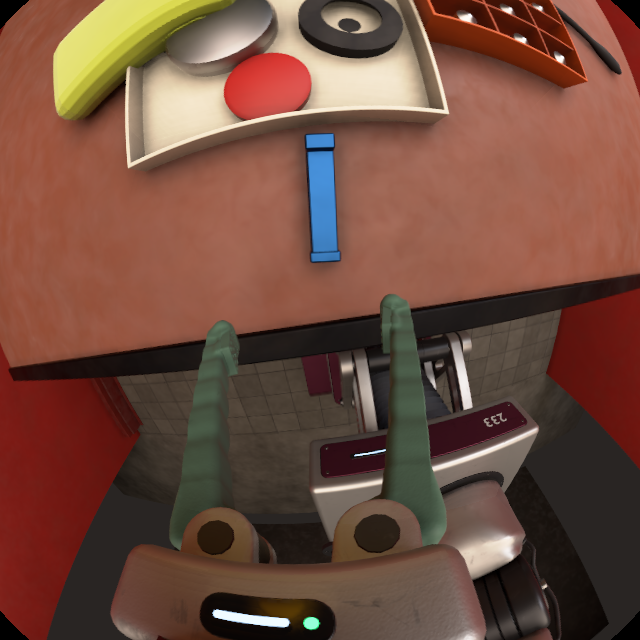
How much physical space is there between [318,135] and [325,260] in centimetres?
9.6

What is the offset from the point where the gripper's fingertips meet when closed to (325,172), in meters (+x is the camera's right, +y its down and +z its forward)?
(0.013, -0.110, -0.004)

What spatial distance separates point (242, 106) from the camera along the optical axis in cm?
14.6

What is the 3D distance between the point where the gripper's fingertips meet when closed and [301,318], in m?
0.058

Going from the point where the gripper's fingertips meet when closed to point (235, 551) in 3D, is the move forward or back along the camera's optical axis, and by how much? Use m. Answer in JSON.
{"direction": "back", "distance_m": 0.136}

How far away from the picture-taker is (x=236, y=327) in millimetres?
232

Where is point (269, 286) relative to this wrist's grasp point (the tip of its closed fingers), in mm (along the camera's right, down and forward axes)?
(-35, -31, 46)

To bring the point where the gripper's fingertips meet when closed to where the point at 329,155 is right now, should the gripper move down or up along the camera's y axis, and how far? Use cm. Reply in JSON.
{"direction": "up", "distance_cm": 12.3}

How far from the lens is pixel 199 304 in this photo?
0.223 meters

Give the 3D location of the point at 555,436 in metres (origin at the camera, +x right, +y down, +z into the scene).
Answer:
(2.462, 1.218, 1.733)

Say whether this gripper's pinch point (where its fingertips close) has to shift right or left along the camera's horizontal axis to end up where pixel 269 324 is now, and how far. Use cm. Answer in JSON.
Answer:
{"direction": "left", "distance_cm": 3.7}

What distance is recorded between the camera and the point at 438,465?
0.230m

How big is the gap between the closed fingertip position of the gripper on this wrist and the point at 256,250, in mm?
82

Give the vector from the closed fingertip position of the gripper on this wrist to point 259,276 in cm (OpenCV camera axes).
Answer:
(-4.3, -3.9, 4.2)

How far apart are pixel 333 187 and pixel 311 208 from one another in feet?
0.075

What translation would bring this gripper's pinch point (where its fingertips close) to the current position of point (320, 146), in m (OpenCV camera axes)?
(0.009, -0.126, -0.016)

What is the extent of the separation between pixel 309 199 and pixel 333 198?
0.058ft

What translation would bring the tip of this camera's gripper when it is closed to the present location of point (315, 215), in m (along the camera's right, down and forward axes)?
(0.005, -0.079, 0.009)

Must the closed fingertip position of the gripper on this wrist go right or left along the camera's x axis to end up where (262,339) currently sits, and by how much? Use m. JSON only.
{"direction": "left", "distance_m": 0.043}

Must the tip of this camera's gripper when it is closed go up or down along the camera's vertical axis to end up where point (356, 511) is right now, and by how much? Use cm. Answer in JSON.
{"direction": "down", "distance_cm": 3.9}
